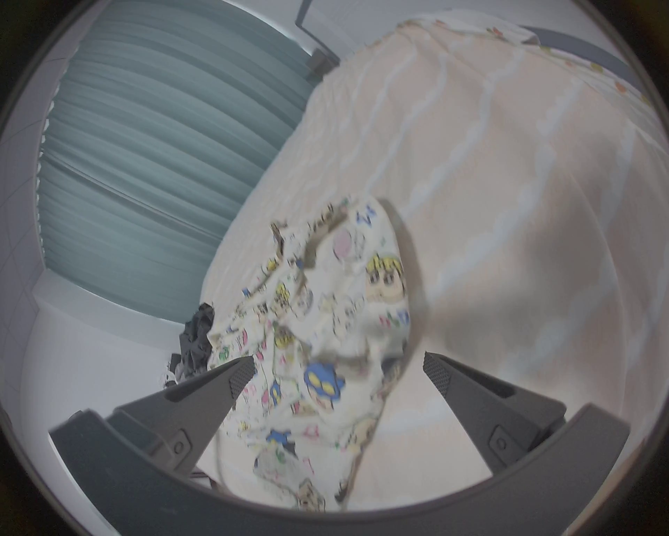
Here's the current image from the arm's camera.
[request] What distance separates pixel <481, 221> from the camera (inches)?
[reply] Pixel <481, 221> is at a depth of 4.2 in.
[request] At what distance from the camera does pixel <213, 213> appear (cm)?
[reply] The estimated depth of pixel <213, 213> from the camera is 138.1 cm.
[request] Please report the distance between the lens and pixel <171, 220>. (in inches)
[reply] Pixel <171, 220> lies at roughly 49.2 in from the camera.
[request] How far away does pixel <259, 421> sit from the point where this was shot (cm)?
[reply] The distance between the lens and pixel <259, 421> is 21.2 cm.
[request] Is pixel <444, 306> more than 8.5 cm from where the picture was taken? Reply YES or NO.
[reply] YES
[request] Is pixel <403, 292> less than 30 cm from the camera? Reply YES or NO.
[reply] YES
